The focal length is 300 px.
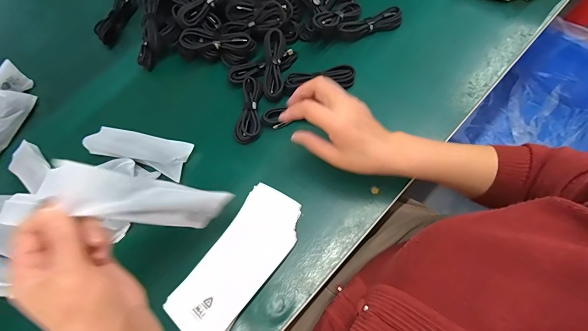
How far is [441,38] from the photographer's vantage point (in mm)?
645

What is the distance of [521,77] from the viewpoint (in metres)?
1.279

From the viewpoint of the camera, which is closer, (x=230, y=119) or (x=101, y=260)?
(x=101, y=260)

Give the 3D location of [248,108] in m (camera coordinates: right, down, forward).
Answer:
(-0.070, -0.088, 0.469)

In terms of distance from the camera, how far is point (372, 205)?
0.413 metres

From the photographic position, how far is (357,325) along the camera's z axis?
9.75 inches

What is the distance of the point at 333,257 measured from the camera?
1.288 ft

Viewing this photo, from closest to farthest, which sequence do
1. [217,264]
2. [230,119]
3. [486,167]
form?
[486,167], [217,264], [230,119]

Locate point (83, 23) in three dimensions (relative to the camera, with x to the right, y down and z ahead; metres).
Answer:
(-0.465, -0.313, 0.670)

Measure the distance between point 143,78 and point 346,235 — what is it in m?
0.437

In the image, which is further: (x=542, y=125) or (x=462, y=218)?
(x=542, y=125)

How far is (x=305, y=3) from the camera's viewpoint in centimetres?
51.6

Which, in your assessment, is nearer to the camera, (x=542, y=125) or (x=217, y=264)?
(x=217, y=264)

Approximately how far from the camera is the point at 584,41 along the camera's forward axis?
3.512 ft

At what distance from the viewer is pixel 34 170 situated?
1.471ft

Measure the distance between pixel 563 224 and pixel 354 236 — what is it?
8.88 inches

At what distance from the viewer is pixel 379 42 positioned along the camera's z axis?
0.726 meters

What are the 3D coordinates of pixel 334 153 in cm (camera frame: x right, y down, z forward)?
(4.6, -1.4, 34.8)

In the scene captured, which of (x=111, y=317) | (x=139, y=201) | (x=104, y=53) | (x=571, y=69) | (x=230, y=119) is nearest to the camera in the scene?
(x=111, y=317)

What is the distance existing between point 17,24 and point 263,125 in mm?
641

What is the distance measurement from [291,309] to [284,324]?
0.74 inches

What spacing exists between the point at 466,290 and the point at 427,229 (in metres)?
0.062

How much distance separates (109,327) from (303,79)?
0.388 metres
